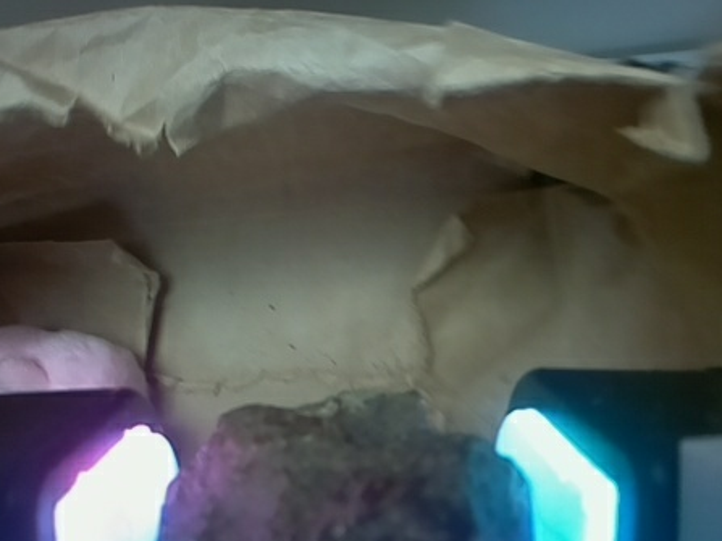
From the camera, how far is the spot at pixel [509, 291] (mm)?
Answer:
I'd estimate 202 mm.
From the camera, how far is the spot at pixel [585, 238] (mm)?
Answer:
I'd estimate 199 mm.
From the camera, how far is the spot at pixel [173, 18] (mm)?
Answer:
I'd estimate 97 mm.
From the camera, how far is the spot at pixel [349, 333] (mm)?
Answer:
I'd estimate 203 mm.
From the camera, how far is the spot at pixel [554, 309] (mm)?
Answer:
I'd estimate 200 mm.
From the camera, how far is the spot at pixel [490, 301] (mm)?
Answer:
I'd estimate 202 mm.
